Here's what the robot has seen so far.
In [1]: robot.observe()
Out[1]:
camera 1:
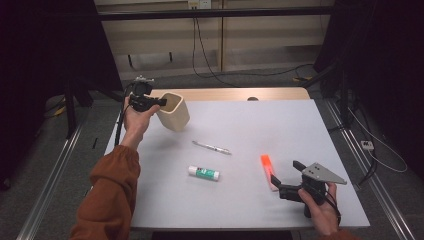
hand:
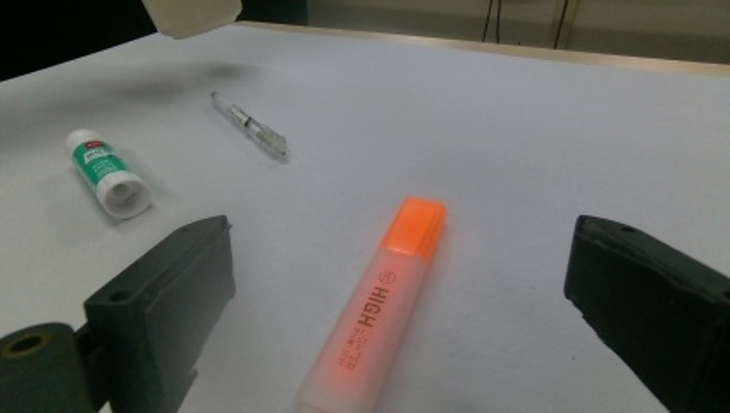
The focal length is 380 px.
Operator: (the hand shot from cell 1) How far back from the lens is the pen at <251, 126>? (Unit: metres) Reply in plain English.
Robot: Depth: 0.283 m.
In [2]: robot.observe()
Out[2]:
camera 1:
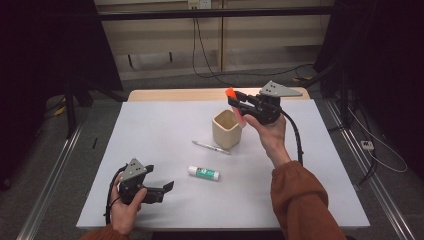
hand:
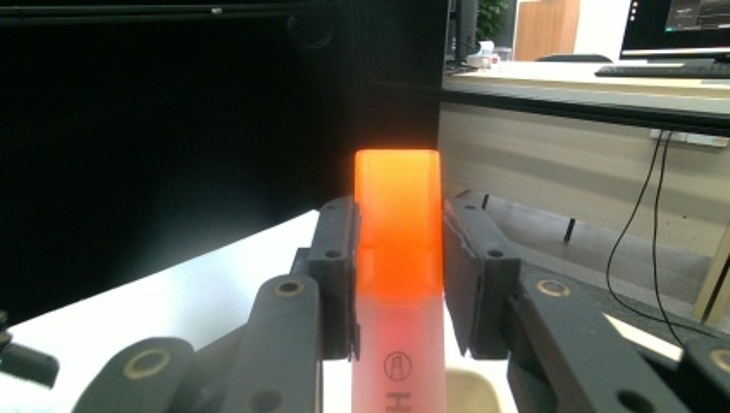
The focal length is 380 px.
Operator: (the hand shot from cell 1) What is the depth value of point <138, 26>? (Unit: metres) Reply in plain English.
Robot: That's 0.866 m.
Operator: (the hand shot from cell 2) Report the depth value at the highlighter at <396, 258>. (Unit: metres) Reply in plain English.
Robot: Around 0.083 m.
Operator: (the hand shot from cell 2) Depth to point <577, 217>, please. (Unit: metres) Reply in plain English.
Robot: Around 1.373 m.
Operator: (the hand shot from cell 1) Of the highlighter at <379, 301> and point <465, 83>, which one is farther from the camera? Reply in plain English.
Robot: Point <465, 83>, it's more distant.
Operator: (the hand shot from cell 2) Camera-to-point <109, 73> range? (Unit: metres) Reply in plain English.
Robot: Roughly 0.740 m.
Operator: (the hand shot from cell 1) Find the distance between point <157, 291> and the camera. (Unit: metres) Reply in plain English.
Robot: 0.061 m, roughly.
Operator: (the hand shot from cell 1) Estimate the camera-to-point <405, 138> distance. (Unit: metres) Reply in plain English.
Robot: The depth is 0.271 m.
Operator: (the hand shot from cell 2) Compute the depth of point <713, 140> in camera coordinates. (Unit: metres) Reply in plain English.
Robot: Maybe 1.027 m.
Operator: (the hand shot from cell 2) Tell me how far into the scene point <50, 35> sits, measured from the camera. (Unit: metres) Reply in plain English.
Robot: Maybe 0.676 m.
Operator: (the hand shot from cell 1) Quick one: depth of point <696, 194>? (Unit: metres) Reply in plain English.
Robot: That's 0.203 m.
